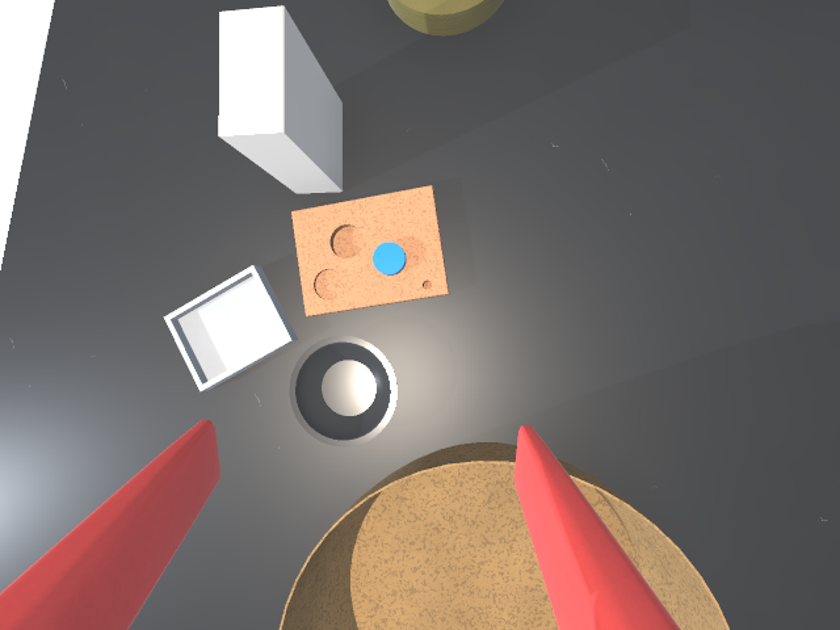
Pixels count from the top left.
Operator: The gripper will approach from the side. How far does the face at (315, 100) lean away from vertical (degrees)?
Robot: 0°.
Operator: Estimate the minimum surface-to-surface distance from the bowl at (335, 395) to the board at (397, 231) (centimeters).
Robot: 2.0 centimetres.
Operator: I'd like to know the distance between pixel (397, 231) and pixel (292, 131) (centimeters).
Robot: 10.7 centimetres.
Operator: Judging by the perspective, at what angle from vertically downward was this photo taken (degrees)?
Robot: 7°.
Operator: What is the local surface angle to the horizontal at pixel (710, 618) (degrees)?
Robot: 86°.
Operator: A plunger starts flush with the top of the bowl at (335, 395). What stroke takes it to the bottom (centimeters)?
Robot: 1.6 centimetres.
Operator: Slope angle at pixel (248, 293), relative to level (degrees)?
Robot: 0°.
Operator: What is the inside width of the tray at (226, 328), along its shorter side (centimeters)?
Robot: 5.7 centimetres.
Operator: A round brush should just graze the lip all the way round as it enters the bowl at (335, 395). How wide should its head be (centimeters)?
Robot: 7.1 centimetres.
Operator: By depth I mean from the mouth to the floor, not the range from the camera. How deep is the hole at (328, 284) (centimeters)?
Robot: 0.4 centimetres.
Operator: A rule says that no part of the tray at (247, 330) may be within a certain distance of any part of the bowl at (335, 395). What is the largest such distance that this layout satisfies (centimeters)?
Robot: 1.6 centimetres.
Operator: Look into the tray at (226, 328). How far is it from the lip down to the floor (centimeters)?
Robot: 0.9 centimetres.
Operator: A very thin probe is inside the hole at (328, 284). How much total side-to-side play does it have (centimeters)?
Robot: 2.4 centimetres.
